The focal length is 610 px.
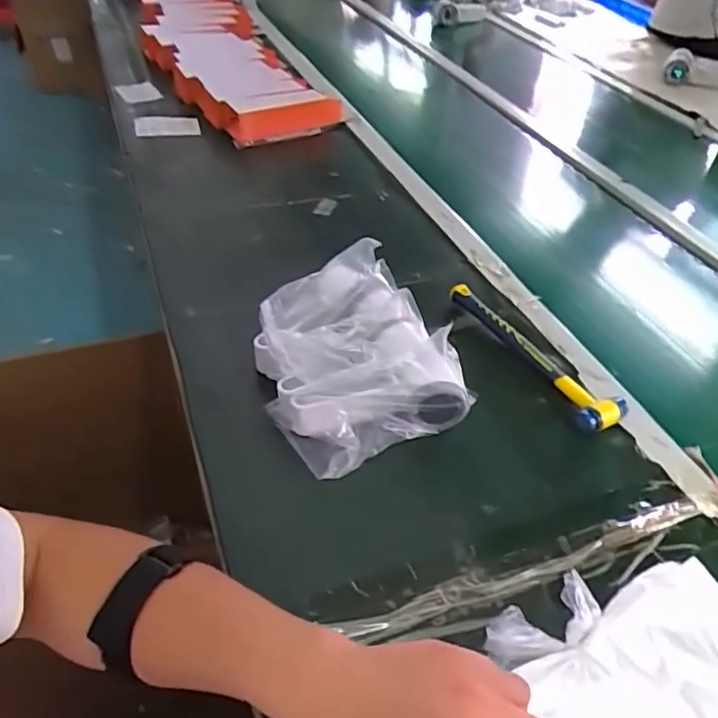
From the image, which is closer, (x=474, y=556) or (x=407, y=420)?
(x=474, y=556)

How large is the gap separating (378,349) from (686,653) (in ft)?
1.145

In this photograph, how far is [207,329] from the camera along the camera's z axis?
2.337ft

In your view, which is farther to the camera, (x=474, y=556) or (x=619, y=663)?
(x=474, y=556)

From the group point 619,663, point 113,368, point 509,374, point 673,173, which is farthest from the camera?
point 673,173

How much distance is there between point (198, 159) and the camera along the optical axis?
103.8cm

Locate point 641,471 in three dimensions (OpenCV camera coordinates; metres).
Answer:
(0.267, 0.106, 0.578)

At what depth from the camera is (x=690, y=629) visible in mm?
396

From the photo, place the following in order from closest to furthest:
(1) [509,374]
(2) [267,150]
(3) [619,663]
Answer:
(3) [619,663] < (1) [509,374] < (2) [267,150]

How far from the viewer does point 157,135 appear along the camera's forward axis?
1.085m

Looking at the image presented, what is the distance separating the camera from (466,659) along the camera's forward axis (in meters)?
0.344

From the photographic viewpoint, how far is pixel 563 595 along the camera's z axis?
1.341 feet

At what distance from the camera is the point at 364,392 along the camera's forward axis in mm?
564

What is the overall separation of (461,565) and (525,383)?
225 mm

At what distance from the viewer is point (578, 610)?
1.327 ft

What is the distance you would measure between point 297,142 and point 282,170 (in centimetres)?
7.0

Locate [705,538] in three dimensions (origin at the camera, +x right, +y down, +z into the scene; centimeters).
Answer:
(28.8, 14.9, 50.9)

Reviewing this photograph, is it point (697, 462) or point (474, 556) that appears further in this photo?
point (697, 462)

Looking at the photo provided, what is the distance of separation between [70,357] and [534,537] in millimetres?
712

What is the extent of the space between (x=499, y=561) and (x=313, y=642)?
0.212 m

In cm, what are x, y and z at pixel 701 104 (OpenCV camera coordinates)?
(82.6, -61.4, 147.3)

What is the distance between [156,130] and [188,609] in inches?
38.03

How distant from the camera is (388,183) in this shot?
100.1cm
